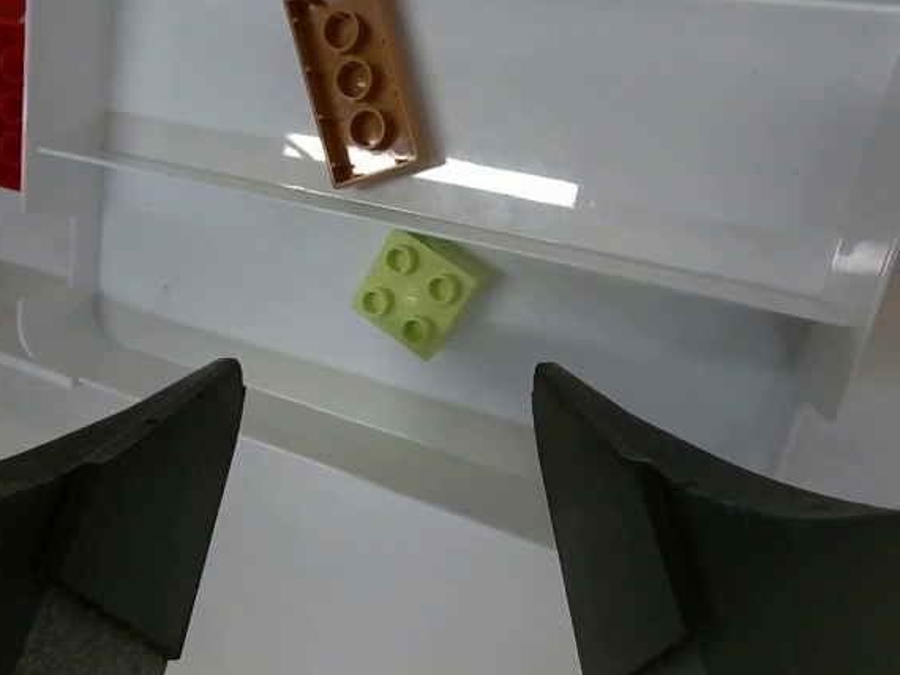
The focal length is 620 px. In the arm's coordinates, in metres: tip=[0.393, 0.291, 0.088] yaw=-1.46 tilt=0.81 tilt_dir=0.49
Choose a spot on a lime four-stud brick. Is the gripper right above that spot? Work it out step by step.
Lime four-stud brick: pixel (420, 289)
Spot straight below the gripper: (445, 339)
Error right in the picture ≈ -0.008 m
Error up in the picture ≈ 0.015 m
Picture right, in the arm's axes = (cos(yaw), sin(yaw)) = (cos(-1.46), sin(-1.46)) = (0.111, -0.994)
Picture up, in the arm's axes = (-sin(yaw), cos(yaw)) = (0.994, 0.111)
Move = error right × picture right + error up × picture up = -0.008 × (0.111, -0.994) + 0.015 × (0.994, 0.111) = (0.014, 0.010) m
Goal = tip + move = (0.393, 0.291) + (0.014, 0.010) = (0.407, 0.301) m
Length of the move = √(0.014² + 0.010²) = 0.017 m
Lined up (within 0.02 m)? 0.017 < 0.02, so yes
